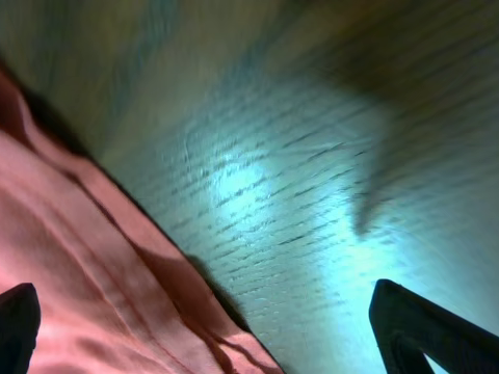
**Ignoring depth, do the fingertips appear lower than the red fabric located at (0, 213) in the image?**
yes

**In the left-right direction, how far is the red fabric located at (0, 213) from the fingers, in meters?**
0.078 m left

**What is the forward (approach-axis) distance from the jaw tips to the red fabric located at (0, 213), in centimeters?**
about 4.1 cm

